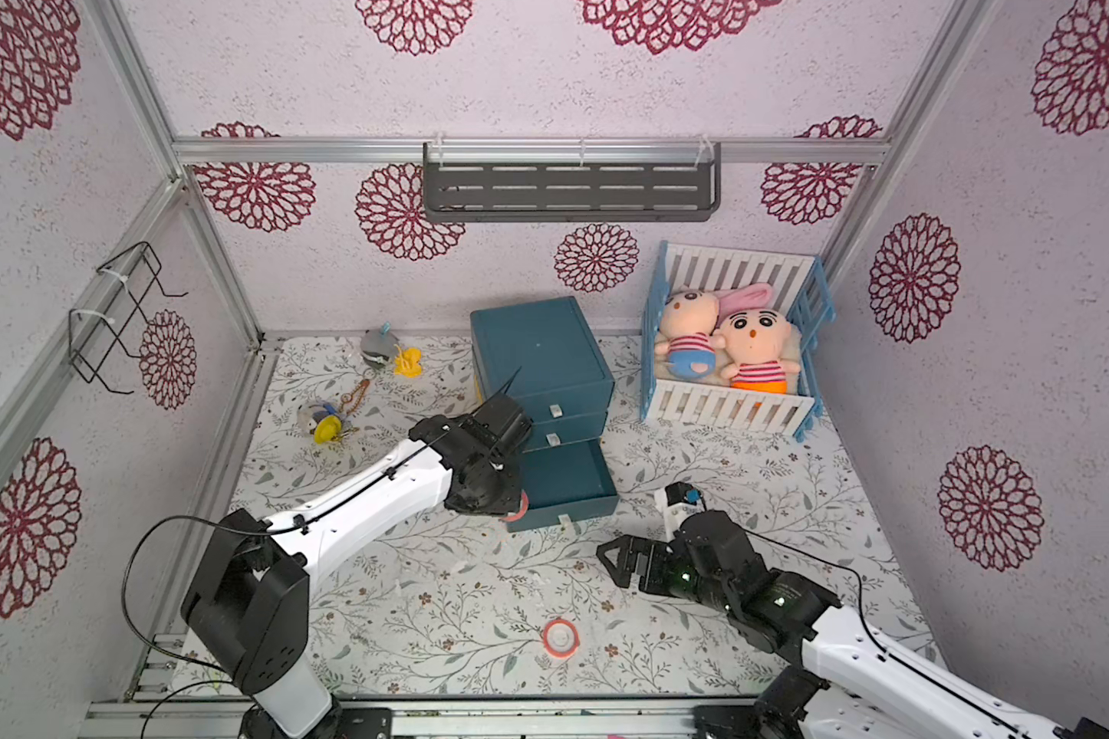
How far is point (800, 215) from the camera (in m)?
1.082
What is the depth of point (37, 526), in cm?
69.8
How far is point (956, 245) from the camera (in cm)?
84.7
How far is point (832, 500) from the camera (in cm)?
98.8
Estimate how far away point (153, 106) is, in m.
0.880
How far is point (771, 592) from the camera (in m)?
0.604
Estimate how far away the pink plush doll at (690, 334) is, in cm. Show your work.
Real size ≈ 16.9 cm
Edges: (690, 291), (690, 378)
Size in the image = 378 - 291 = 87 px
Focal length ≈ 570 px
Depth = focal length * real size / size in the image = 570 * 16.9 / 87 = 110.7 cm
